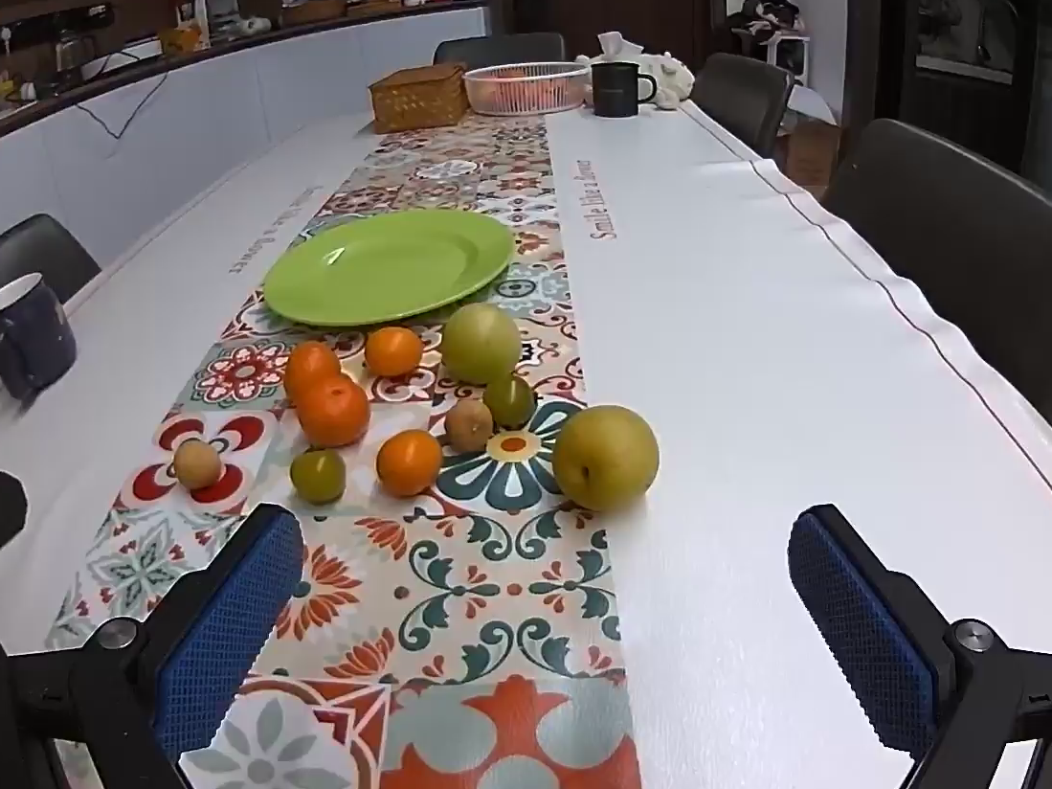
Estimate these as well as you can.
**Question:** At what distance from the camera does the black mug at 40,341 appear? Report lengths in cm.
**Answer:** 37.0 cm.

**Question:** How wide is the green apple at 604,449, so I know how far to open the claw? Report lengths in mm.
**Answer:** 48 mm.

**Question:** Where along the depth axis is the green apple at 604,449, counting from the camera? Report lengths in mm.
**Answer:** 252 mm.

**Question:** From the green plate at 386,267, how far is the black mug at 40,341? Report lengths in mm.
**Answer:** 330 mm.

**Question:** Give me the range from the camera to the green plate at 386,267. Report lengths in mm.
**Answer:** 504 mm.

